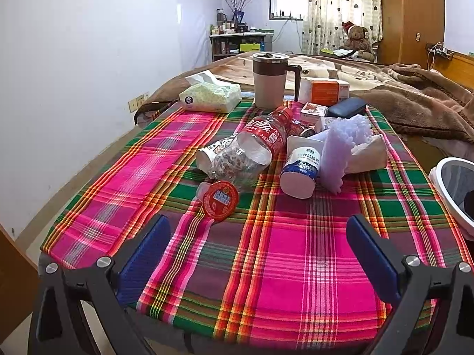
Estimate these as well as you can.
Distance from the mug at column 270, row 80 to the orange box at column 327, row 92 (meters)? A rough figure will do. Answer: Looks like 0.15 meters.
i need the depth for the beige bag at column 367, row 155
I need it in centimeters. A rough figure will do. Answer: The camera is 27 centimeters from the beige bag at column 367, row 155.
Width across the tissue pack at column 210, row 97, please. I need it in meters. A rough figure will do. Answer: Somewhere near 0.14 meters.
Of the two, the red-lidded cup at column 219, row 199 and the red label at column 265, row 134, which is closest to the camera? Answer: The red-lidded cup is nearer.
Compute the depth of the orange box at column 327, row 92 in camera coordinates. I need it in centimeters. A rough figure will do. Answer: The depth is 51 centimeters.
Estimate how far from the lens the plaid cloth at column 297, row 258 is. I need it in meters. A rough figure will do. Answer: I'd say 0.19 meters.
